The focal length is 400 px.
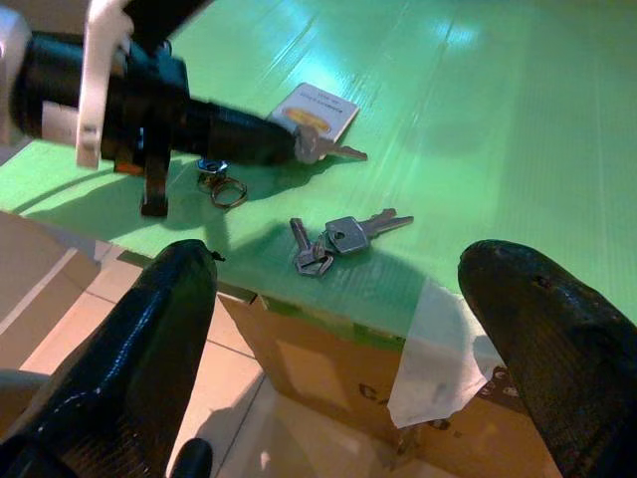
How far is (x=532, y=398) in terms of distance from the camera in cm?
7.6

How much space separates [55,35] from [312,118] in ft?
0.524

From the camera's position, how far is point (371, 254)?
0.216 m

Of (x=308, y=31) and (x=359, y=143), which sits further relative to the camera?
(x=308, y=31)

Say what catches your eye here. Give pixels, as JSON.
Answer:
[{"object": "small metal ring", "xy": [224, 190]}]

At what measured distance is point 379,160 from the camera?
26.0 cm

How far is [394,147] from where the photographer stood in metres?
0.267

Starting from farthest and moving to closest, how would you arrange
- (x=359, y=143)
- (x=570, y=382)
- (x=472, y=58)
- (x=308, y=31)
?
(x=308, y=31) → (x=472, y=58) → (x=359, y=143) → (x=570, y=382)

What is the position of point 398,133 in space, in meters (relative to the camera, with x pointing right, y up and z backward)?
(0.052, 0.072, -0.276)

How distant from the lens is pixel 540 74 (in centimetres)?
30.2

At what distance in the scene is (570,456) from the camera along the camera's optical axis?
0.067 meters

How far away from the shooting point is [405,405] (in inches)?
6.50

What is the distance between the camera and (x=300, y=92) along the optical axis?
1.013 feet

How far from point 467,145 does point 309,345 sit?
0.246 m

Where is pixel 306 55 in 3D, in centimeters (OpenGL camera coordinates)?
(-1.6, 16.7, -36.3)

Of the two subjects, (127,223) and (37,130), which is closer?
(37,130)

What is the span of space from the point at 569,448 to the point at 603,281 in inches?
6.15

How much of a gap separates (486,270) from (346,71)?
0.948ft
